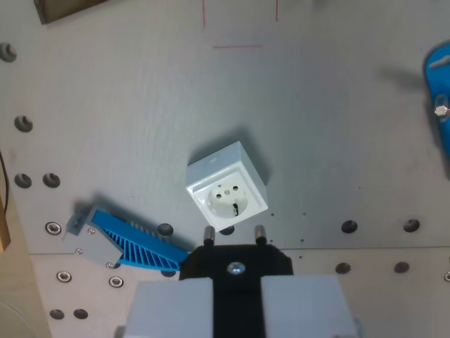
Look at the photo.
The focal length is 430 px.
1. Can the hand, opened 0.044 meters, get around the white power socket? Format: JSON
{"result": false}
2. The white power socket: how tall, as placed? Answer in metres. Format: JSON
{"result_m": 0.052}
